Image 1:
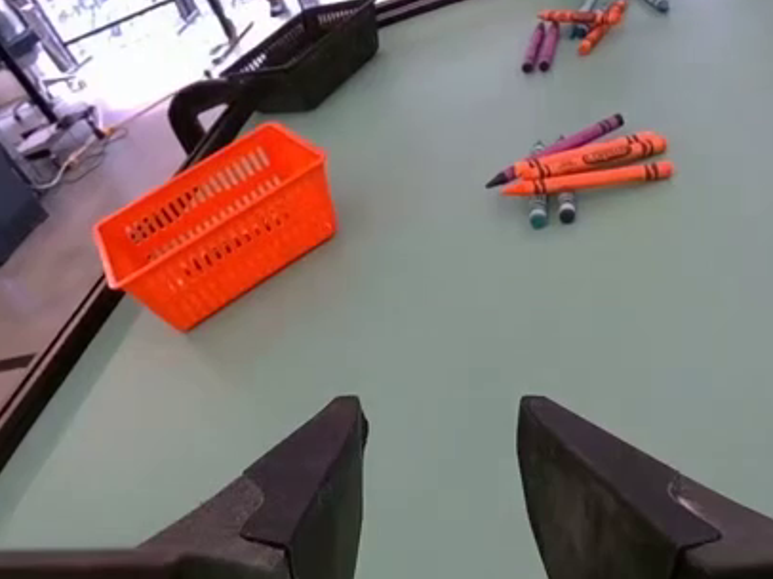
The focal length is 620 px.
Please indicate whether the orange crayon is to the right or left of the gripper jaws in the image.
Right
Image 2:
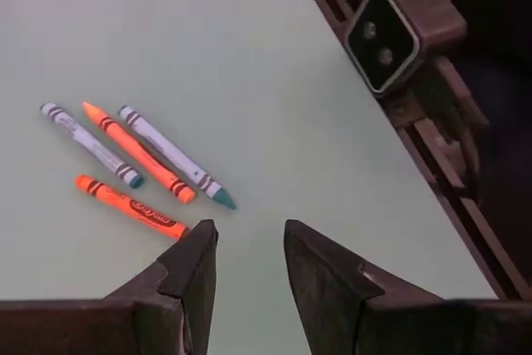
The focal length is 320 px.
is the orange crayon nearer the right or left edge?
Left
